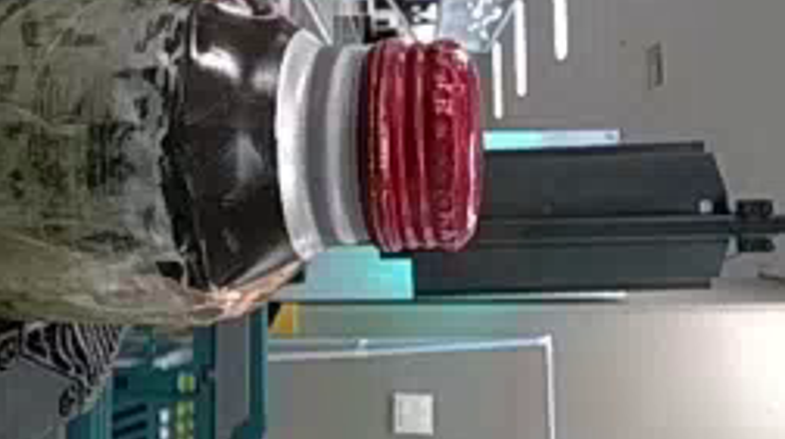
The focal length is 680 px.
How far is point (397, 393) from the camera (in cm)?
223.3
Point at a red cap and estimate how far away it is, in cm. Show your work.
Position in the image: (422, 163)
Edge pixels: (422, 45), (422, 247)
Size in the image = 247 − 45 = 202 px
Physical size ≈ 3.9 cm
Depth = focal length × physical size / size in the image = 680 × 3.9 / 202 = 13.1 cm
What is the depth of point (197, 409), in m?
0.555
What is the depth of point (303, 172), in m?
0.125
